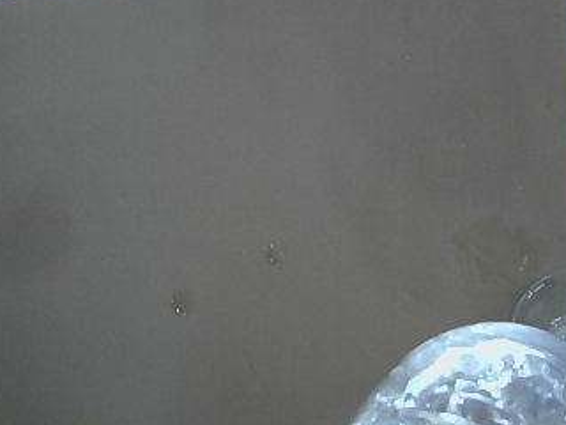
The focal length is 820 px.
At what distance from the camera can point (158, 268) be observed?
46.4cm

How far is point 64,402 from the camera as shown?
1.662 feet

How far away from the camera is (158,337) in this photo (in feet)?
1.53

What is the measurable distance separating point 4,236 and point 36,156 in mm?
57

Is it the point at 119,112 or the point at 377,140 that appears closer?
the point at 377,140

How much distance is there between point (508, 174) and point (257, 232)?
5.36 inches

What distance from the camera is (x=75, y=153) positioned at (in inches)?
19.26

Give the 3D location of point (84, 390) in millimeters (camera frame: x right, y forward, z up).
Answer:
(-116, 498, -104)

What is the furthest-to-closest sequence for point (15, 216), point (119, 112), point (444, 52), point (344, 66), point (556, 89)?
point (15, 216) → point (119, 112) → point (344, 66) → point (444, 52) → point (556, 89)

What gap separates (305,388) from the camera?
42.3 cm

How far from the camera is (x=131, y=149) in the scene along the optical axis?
0.47 meters

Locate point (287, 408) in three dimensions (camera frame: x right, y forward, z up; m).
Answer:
(0.003, 0.429, -0.100)

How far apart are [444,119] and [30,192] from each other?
10.48 inches

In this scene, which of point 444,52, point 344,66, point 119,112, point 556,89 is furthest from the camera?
point 119,112

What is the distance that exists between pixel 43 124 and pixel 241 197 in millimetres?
146

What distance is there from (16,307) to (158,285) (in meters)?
0.11

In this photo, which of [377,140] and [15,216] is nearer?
[377,140]

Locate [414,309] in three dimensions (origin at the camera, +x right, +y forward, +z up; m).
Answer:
(0.063, 0.390, -0.046)

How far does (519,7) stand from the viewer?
1.159 feet

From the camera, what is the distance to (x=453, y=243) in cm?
37.8

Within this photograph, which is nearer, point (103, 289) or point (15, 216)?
point (103, 289)

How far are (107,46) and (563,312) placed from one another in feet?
0.94

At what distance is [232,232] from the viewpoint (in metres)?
0.44
